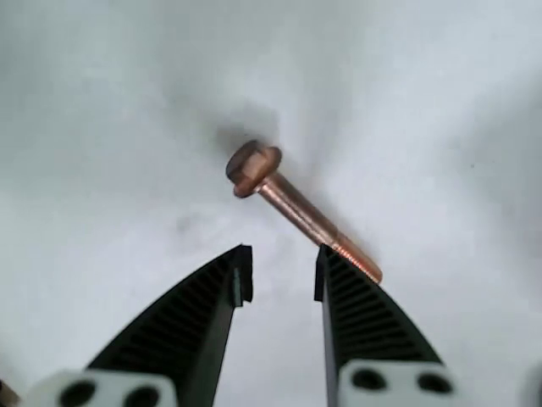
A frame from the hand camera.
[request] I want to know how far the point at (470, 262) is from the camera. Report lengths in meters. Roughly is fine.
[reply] 0.16 m
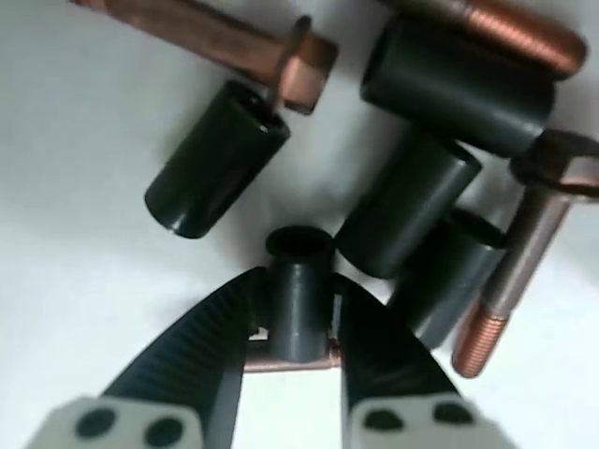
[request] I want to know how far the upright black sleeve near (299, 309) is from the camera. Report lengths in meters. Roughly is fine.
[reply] 0.12 m
